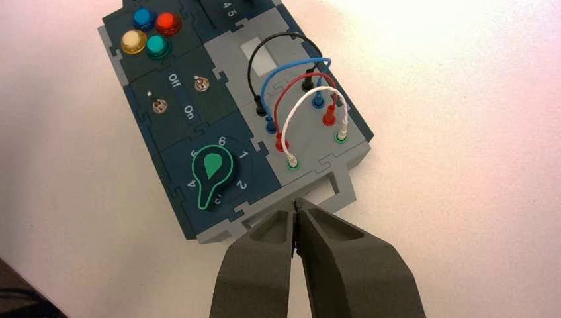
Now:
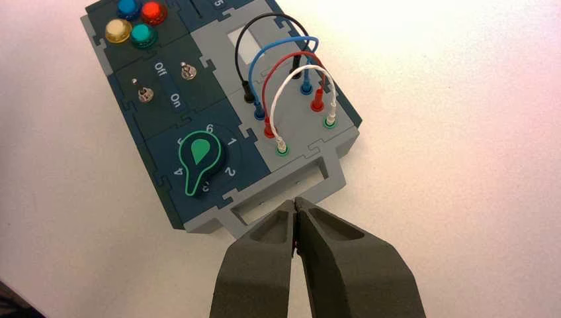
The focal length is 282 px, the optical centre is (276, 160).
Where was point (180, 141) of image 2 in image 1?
[193, 153]
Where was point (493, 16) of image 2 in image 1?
[514, 23]
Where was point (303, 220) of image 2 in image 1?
on the gripper
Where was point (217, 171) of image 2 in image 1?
[229, 184]
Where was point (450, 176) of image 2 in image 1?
[462, 189]
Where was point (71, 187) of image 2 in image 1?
[88, 191]
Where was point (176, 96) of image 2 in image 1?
[189, 108]
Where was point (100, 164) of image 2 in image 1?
[115, 170]
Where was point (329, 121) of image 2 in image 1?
[341, 136]
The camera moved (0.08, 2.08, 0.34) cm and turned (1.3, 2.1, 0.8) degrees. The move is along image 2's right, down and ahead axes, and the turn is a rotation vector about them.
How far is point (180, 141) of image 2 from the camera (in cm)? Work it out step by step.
Match in image 1: (193, 153)
Lens distortion: small
With the camera's turn undone = (193, 153) rotated by (-1.3, -2.1, -0.8) degrees = (182, 161)
Shift in y = 161 - 141 = 20 px
Pixels from centre = 161 - 160 = 1 px
Depth = (focal length * move down - pixels from centre * move ahead) / shift = (282 * 2.08 - 1 * 0.34) / 20 = (586.56 - 0.34) / 20 = 586.22 / 20 = 29.3 cm
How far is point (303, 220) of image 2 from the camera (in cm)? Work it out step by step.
Match in image 1: it moves with the camera, so can't triangulate
Depth ~ 11.4 cm
